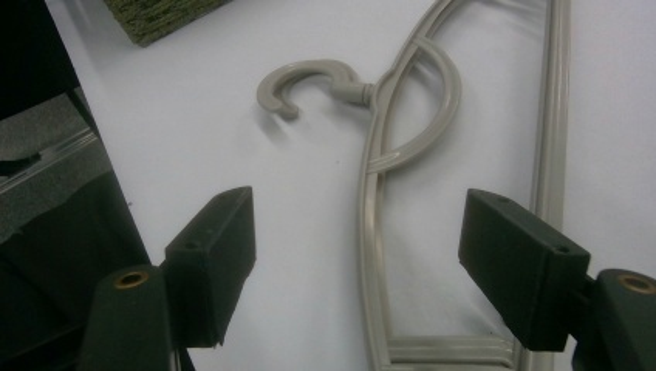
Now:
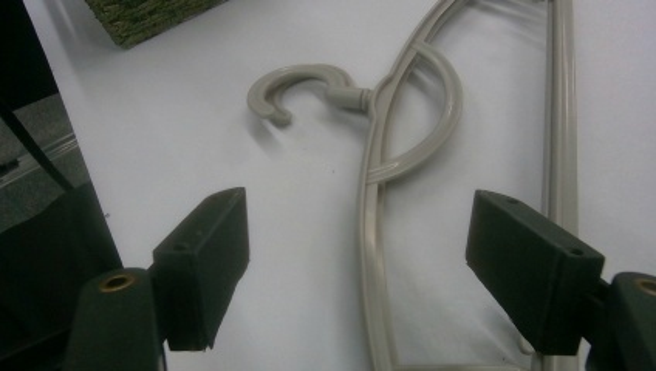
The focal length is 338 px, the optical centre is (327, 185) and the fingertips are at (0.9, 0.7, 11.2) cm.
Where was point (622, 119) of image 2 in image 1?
[616, 110]
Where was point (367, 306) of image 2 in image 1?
[365, 285]
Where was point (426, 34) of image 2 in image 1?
[427, 30]
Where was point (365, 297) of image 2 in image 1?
[364, 277]
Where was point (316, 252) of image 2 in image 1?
[320, 237]
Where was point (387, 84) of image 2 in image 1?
[388, 79]
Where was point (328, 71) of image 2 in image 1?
[333, 67]
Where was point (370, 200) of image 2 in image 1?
[370, 189]
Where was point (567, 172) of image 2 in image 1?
[557, 161]
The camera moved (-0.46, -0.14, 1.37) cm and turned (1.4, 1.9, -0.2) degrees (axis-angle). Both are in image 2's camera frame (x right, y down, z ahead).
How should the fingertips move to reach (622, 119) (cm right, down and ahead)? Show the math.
Match in image 1: (616, 110)
Lens distortion: small
Corrected for the turn = (616, 110) rotated by (-1.4, -1.9, 0.2) degrees = (596, 121)
Disparity in x = 596 - 622 = -26 px
Pixels from centre = 596 - 327 = 269 px
Depth = (focal length * move right - pixels from centre * move ahead) / disparity = (338 * (-0.46) - 269 * 1.37) / (-26) = (-155.48 - 368.53) / (-26) = -524.01 / (-26) = 20.2 cm
Right of the camera: about 17.9 cm
Down from the camera: about -4.0 cm
Offset = (right, down, depth) - fingertips = (17.9, -4.0, 20.2) - (0.9, 0.7, 11.2) = (17.0, -4.7, 9.0) cm
Between the fingers? no
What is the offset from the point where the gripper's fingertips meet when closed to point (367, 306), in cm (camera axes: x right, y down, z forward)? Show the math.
Match in image 1: (365, 285)
Lens distortion: small
Corrected for the turn = (365, 285) rotated by (-1.4, -1.9, 0.2) degrees = (354, 294)
Disparity in x = 354 - 367 = -13 px
Pixels from centre = 354 - 327 = 27 px
Depth = (focal length * move right - pixels from centre * move ahead) / disparity = (338 * (-0.46) - 27 * 1.37) / (-13) = (-155.48 - 36.99) / (-13) = -192.47 / (-13) = 14.8 cm
Right of the camera = (x - centre x) * depth / focal length = (367 - 327) * 14.8 / 338 = 1.8 cm
Down from the camera = (y - centre y) * depth / focal length = (306 - 185) * 14.8 / 338 = 5.3 cm
Offset = (right, down, depth) - fingertips = (1.8, 5.3, 14.8) - (0.9, 0.7, 11.2) = (0.9, 4.6, 3.6) cm
Between the fingers? no
